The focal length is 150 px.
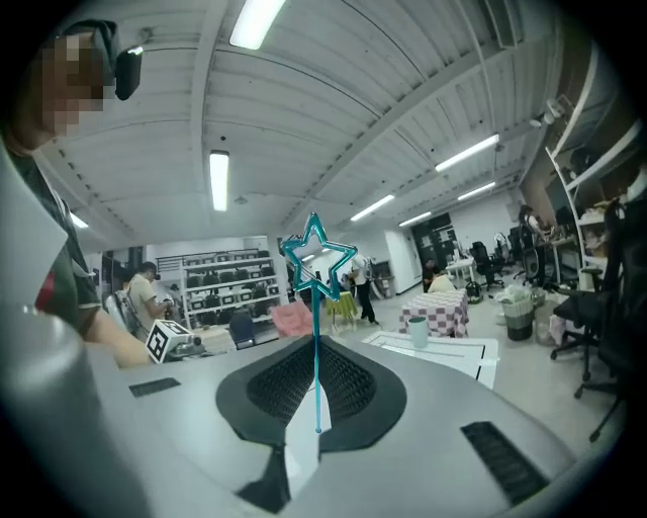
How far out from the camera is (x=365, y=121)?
1521mm

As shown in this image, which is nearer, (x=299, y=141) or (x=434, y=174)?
(x=299, y=141)

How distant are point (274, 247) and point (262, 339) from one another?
225.2 cm

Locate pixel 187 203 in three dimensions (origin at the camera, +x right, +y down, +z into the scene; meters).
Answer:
(-2.417, -1.017, 2.165)

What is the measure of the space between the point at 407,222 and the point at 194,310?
6.27 meters

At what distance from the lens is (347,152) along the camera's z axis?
2002 millimetres

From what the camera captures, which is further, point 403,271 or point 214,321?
point 403,271

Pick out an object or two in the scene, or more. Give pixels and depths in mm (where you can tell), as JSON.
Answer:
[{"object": "star", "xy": [315, 260]}, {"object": "cup", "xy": [417, 331], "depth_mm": 518}]

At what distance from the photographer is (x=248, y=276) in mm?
3148

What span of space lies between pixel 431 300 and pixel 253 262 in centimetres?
333.3

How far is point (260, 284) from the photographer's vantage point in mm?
3302

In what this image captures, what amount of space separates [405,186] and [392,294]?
344.2 cm

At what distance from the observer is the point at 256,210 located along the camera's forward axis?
125.52 inches

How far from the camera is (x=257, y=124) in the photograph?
1325mm

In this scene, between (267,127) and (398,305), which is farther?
(398,305)

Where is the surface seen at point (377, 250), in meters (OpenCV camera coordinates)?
(1.855, -0.317, 4.879)

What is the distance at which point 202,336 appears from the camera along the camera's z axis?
1.49m

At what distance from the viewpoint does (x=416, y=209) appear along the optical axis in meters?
4.62
